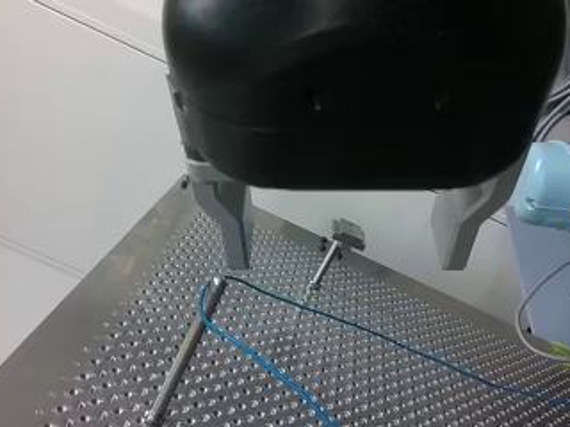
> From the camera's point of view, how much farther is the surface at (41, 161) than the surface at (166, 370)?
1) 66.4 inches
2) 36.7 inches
2) 36.7 inches
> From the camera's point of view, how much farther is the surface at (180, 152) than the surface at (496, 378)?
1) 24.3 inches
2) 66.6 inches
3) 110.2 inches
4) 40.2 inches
1) 24.3 inches
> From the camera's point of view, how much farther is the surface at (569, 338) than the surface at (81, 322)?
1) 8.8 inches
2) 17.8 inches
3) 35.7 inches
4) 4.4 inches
2) 17.8 inches
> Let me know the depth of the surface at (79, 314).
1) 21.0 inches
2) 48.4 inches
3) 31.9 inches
1) 21.0 inches
